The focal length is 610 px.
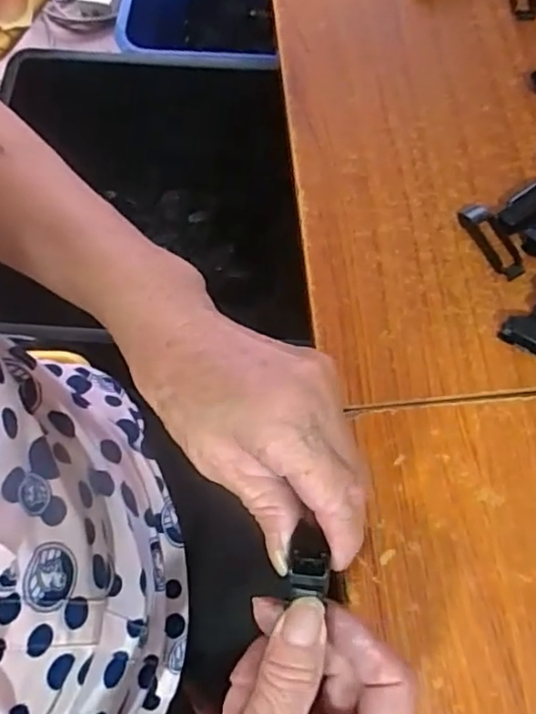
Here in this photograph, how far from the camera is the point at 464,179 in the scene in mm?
407

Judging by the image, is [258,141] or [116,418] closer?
[116,418]

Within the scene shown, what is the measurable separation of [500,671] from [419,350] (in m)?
0.178

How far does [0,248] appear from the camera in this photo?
0.318 meters

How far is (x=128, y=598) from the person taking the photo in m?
0.355

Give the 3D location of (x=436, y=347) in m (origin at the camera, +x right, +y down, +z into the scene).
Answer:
(0.104, -0.006, 0.366)

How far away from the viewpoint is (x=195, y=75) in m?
0.821

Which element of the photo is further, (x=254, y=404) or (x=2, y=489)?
(x=2, y=489)

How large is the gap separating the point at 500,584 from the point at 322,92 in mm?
345

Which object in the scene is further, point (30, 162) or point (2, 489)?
point (30, 162)

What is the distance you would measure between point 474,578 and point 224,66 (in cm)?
72.9

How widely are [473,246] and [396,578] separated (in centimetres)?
21.2

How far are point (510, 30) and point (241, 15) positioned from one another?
0.851 metres

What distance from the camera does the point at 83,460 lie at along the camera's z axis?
34.7cm

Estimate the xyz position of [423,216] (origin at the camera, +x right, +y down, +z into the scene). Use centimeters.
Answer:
(10.5, -9.5, 39.9)

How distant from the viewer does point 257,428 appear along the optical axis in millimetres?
231

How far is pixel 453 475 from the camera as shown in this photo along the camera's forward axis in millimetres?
340

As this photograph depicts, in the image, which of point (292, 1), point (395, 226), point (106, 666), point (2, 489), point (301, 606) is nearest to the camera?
point (301, 606)

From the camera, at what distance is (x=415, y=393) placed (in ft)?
1.170

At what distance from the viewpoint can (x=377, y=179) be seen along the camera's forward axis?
41.1 centimetres

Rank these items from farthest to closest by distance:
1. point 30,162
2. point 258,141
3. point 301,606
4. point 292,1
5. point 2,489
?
1. point 258,141
2. point 292,1
3. point 30,162
4. point 2,489
5. point 301,606

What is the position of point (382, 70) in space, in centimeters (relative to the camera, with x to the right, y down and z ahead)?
(8.6, -21.4, 44.3)

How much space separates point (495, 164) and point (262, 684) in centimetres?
35.6
